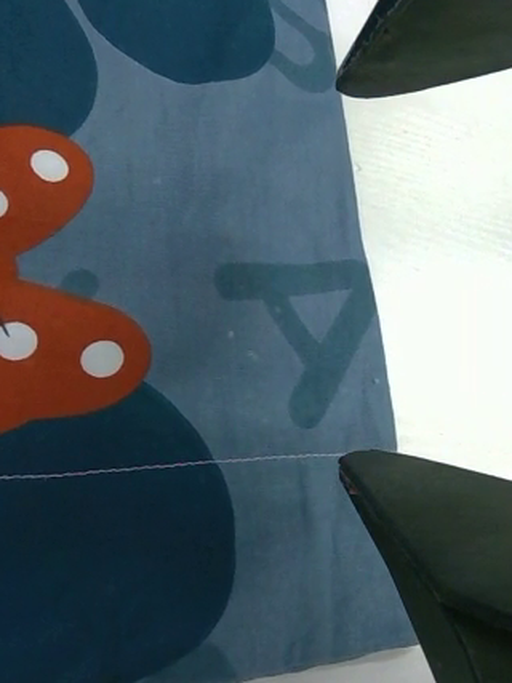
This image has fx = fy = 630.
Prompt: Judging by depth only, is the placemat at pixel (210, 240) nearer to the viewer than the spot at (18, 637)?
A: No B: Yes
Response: A

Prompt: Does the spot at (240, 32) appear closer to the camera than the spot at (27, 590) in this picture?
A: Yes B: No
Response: B

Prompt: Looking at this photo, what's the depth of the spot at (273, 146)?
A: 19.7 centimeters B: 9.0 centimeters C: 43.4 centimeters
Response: A

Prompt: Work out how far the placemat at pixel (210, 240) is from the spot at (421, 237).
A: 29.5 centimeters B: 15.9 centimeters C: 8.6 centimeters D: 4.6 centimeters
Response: C

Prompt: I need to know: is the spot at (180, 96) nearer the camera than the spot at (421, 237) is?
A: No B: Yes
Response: B

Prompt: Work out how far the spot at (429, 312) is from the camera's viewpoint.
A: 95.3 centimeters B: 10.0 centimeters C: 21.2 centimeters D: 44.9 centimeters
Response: C

